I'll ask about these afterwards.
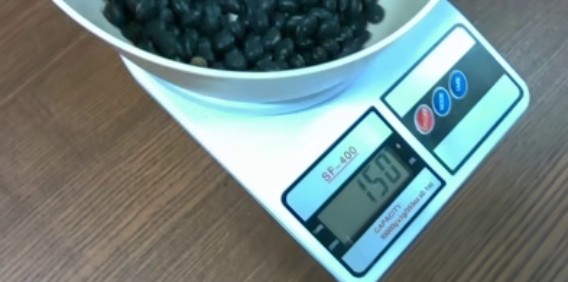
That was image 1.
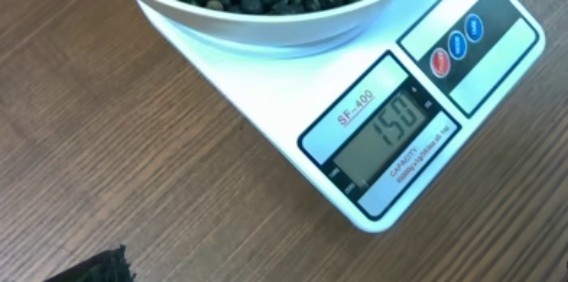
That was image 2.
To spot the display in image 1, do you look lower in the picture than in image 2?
yes
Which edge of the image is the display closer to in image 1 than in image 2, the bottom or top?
bottom
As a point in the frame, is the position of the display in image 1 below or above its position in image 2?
below
